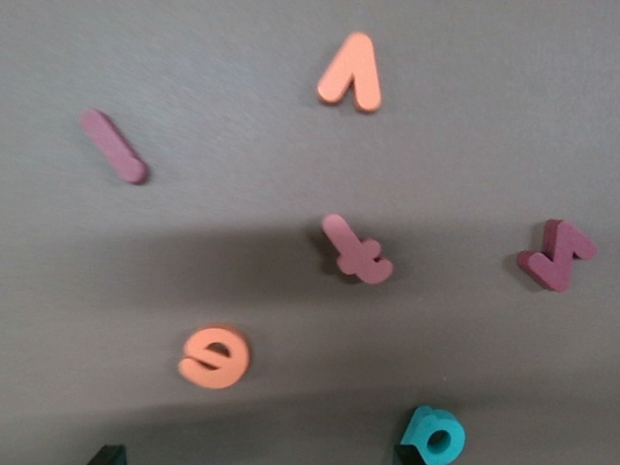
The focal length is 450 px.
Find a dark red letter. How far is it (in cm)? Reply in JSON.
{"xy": [556, 254], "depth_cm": 17.9}
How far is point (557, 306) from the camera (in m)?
0.192
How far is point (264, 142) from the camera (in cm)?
16.6
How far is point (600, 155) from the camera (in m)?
0.179
